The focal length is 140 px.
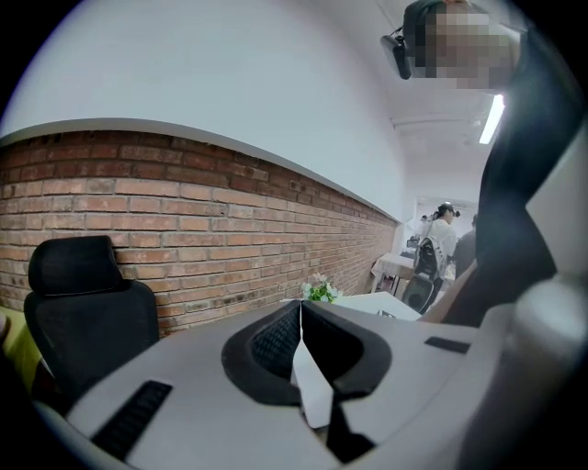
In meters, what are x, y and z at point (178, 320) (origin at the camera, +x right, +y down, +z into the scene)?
(-0.506, 0.373, 0.432)

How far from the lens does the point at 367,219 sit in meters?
1.538

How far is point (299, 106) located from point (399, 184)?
2.360 m

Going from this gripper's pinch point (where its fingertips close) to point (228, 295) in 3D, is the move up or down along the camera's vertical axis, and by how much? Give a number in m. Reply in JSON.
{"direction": "down", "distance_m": 0.233}

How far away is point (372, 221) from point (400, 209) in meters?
1.282

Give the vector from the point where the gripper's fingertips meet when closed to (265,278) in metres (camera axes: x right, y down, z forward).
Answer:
(-0.175, 0.183, 0.600)

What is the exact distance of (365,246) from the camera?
5.298 feet

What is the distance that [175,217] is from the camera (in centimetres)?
40.2

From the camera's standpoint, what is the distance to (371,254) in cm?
187.6

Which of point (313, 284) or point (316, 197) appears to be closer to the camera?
point (316, 197)

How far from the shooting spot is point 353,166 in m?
0.854

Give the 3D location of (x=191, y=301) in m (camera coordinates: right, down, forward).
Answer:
(-0.443, 0.285, 0.471)

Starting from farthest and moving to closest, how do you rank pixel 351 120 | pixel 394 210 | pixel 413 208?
pixel 413 208
pixel 394 210
pixel 351 120

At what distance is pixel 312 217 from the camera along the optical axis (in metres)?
0.880

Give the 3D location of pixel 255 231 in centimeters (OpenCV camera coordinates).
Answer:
(-19.0, -1.2, 63.3)

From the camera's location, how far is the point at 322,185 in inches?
35.12

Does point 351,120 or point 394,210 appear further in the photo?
point 394,210

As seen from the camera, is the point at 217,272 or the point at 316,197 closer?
the point at 217,272

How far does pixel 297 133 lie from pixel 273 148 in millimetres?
152

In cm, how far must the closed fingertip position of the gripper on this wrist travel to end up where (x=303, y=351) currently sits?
48.4

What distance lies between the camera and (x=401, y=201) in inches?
91.26

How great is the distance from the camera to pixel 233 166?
509 millimetres

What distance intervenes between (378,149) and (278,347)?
5.403ft

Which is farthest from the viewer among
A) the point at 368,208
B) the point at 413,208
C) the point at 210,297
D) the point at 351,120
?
the point at 413,208

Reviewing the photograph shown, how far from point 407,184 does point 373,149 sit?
2.617 meters

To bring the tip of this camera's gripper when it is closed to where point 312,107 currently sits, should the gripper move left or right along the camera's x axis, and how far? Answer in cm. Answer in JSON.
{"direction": "right", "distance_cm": 7.1}

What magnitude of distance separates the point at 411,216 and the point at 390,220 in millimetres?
856
